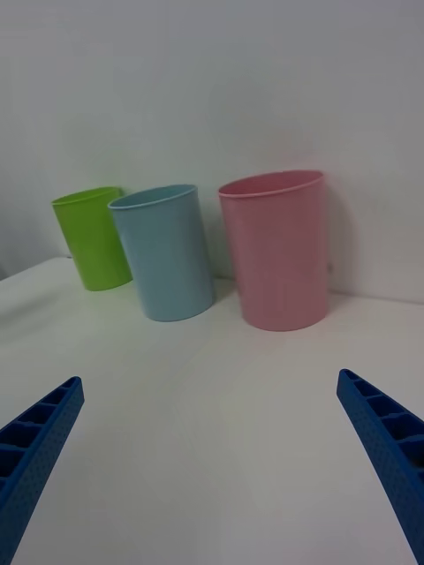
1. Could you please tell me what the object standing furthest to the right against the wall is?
It is a pink bin.
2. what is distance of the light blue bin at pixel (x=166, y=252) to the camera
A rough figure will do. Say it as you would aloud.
Five hundred sixty-four millimetres.
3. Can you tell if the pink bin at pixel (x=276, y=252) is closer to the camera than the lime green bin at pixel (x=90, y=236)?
Yes.
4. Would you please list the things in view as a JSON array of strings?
["lime green bin", "light blue bin", "pink bin", "white surface", "pale wall", "blue gripper fingers"]
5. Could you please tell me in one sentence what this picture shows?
Three bins, one lime green, one light blue and one pink, stand in a row on a white surface against a pale wall, with two blue gripper fingers at the lower edges of the view.
